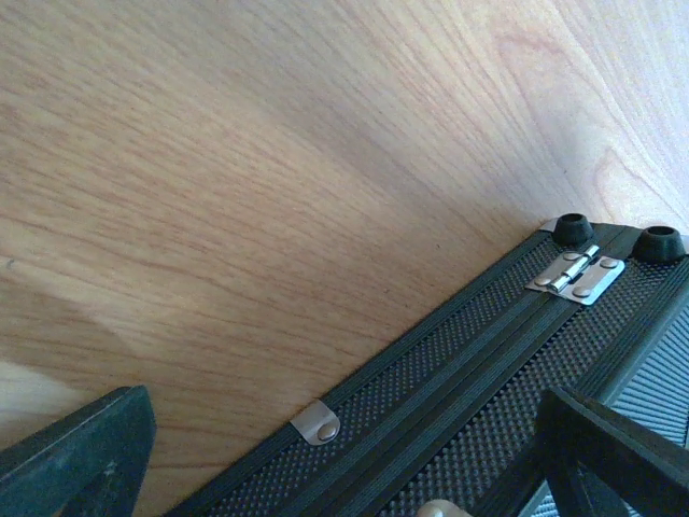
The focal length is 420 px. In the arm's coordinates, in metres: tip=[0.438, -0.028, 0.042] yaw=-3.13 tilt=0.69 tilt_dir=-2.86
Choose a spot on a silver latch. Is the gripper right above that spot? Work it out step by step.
Silver latch: pixel (577, 277)
Going straight down, the gripper lands at: (272, 358)
Error right in the image: about 0.105 m
Error up in the image: about 0.013 m
Image right, in the arm's axes = (cos(yaw), sin(yaw)) = (cos(-3.13), sin(-3.13)) = (-1.000, -0.012)
Image up, in the arm's axes = (-sin(yaw), cos(yaw)) = (0.012, -1.000)
Move = error right * image right + error up * image up = 0.105 * (-1.000, -0.012) + 0.013 * (0.012, -1.000) = (-0.105, -0.014) m
New position = tip + move = (0.438, -0.028) + (-0.105, -0.014) = (0.333, -0.042) m
Length of the move = sqrt((-0.105)^2 + (-0.014)^2) = 0.106 m
Lined up (within 0.02 m)? 0.106 >= 0.02, so no
